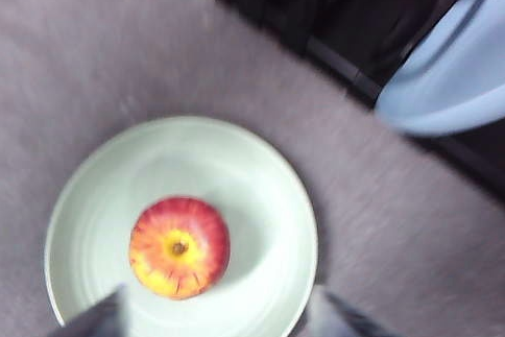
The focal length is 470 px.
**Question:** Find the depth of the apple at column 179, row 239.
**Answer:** Around 0.297 metres.

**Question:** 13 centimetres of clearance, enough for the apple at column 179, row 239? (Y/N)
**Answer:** Y.

